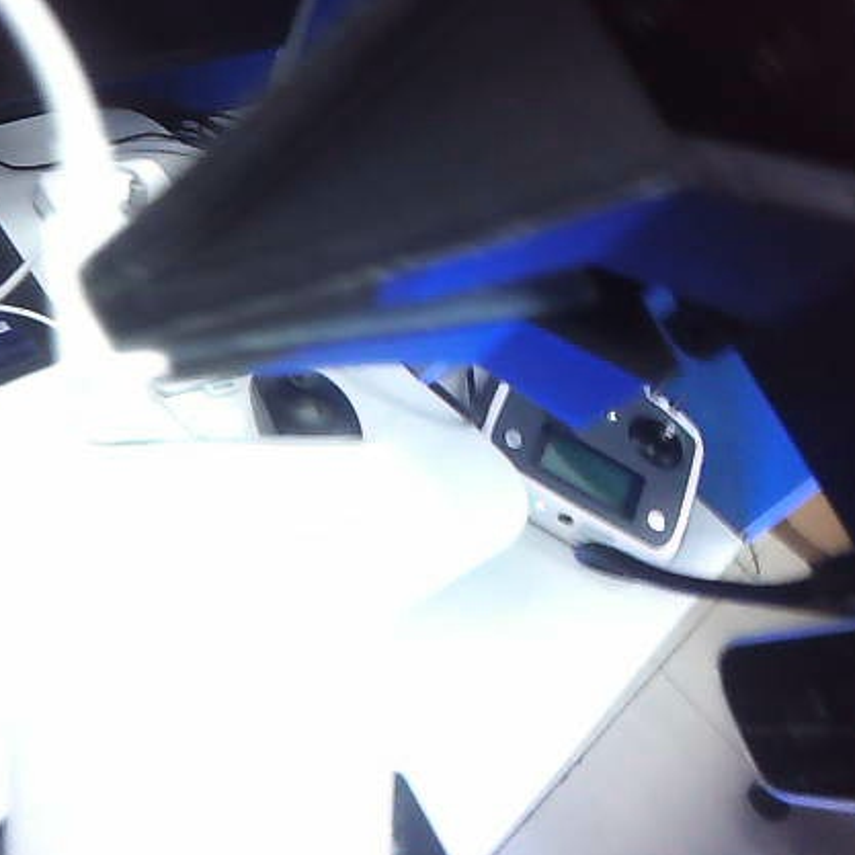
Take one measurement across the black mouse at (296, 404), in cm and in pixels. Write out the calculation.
Physical span ≈ 6.1 cm
Endpoints: (253, 404), (351, 404)
Apparent span = 351 - 253 = 98 px
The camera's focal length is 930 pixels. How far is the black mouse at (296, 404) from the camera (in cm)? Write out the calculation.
Depth = focal length * physical span / apparent span = 930 * 6.1 / 98 = 57.9 cm
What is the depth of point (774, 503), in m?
0.711
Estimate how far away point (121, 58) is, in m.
0.525
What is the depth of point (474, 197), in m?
0.093
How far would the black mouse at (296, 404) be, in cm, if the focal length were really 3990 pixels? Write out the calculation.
Depth = focal length * physical span / apparent span = 3990 * 6.1 / 98 = 248.4 cm
